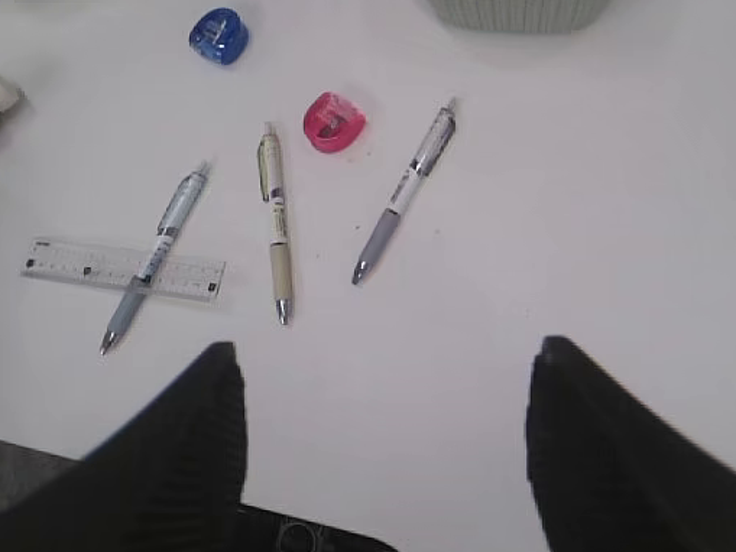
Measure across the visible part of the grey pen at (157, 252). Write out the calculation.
True size ≈ 14.7 cm
Edges: (106, 353), (202, 164)
Size in the image = √((202 − 106)² + (353 − 164)²) = 212 px
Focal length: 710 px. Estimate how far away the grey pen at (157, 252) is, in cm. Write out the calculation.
Distance = focal length × true size ÷ size in the image = 710 × 14.7 ÷ 212 = 49.2 cm
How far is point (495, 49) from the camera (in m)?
0.51
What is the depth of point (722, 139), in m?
0.46
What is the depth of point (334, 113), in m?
0.50
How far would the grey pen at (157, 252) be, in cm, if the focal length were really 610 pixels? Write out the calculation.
Distance = focal length × true size ÷ size in the image = 610 × 14.7 ÷ 212 = 42.3 cm
